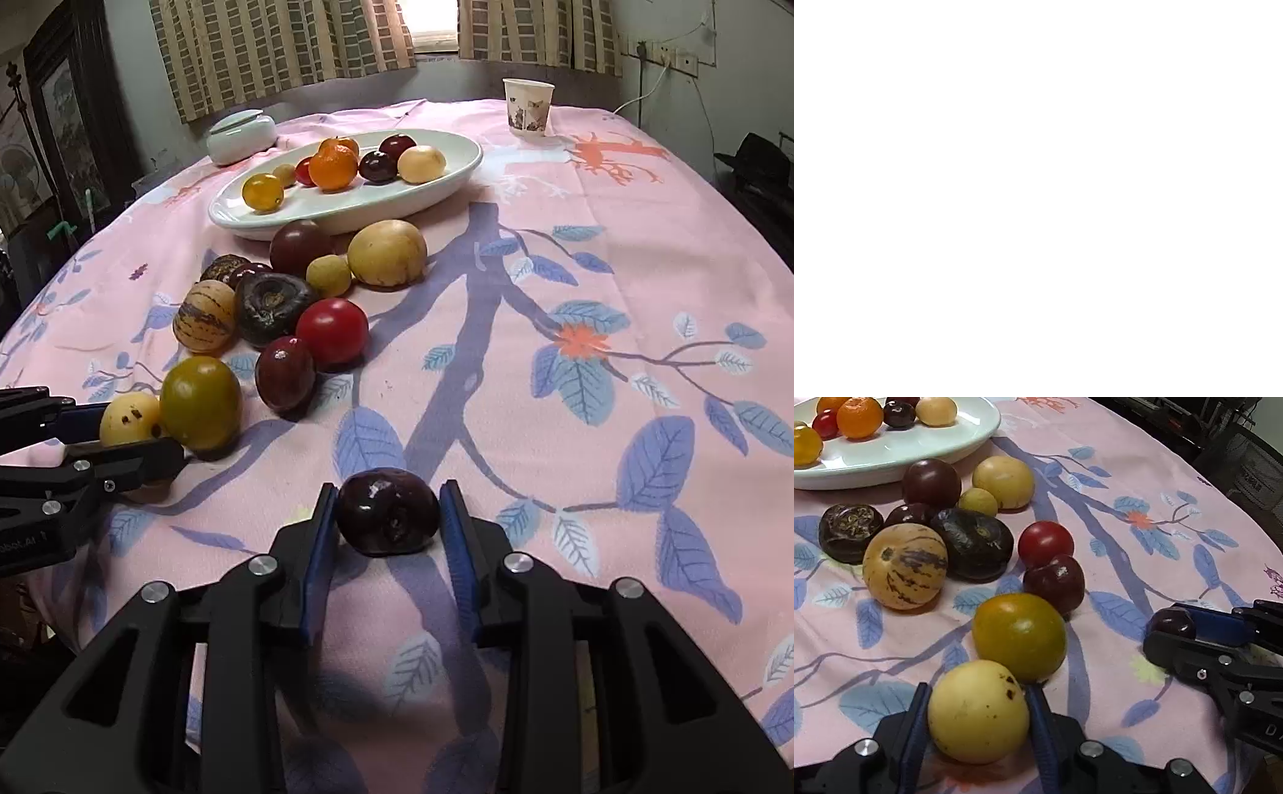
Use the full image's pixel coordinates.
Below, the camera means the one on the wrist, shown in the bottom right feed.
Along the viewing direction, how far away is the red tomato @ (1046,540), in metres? Approximately 0.168 metres.
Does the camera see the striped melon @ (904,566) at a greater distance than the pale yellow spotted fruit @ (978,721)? Yes.
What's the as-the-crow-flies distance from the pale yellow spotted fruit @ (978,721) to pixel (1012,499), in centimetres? Approximately 15.7 centimetres.
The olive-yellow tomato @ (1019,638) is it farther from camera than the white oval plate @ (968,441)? No.
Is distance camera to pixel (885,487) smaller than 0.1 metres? No.
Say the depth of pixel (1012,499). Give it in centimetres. Approximately 20.4 centimetres.
